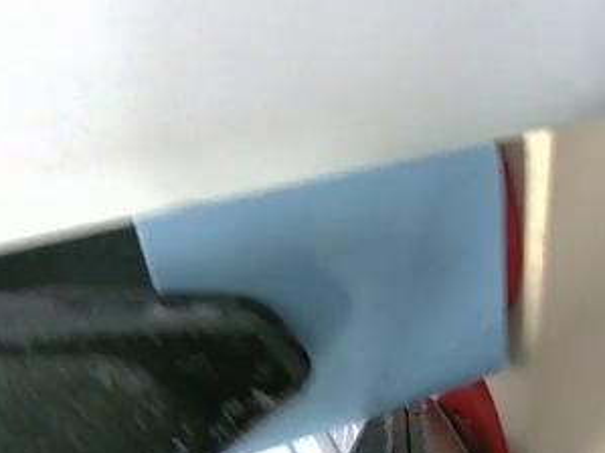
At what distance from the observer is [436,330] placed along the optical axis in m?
0.094

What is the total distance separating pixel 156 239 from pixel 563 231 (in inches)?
1.81

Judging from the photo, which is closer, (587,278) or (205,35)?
(205,35)

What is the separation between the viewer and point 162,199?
2.66 inches

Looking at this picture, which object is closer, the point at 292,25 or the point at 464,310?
the point at 292,25

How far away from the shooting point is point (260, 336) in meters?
0.087

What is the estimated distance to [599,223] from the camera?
93 millimetres

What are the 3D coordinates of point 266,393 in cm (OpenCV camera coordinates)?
(-0.4, 1.9, 8.9)

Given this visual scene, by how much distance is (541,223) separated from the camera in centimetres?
9.0

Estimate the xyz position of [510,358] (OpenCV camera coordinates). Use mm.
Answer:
(28, 18, 105)

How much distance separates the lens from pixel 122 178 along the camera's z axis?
65 millimetres

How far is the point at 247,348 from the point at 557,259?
3.8cm

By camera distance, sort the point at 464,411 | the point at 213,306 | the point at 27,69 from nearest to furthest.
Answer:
the point at 27,69, the point at 213,306, the point at 464,411

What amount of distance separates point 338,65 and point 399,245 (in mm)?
30

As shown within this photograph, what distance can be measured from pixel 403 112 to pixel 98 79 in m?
0.025

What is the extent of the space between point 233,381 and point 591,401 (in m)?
0.055

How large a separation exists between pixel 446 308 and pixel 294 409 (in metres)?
0.022

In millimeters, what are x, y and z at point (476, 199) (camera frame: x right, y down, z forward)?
(20, -3, 89)

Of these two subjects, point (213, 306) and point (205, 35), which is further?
point (213, 306)

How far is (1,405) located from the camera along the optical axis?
0.267 feet

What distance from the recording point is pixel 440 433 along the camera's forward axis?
0.117 m

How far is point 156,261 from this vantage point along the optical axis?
87mm

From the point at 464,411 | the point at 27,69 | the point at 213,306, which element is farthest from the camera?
the point at 464,411
